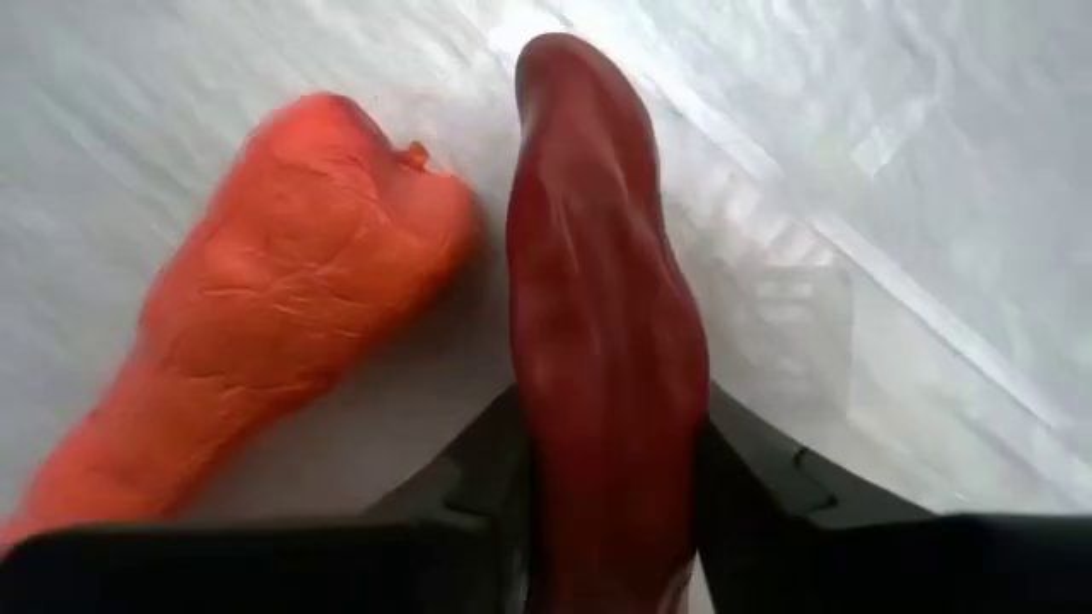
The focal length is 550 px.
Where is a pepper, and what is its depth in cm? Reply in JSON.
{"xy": [608, 335], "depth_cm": 8.4}
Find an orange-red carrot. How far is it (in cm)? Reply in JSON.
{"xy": [328, 244], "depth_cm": 9.1}
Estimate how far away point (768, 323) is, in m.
0.12
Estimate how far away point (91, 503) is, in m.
0.10
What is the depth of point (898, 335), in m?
0.12
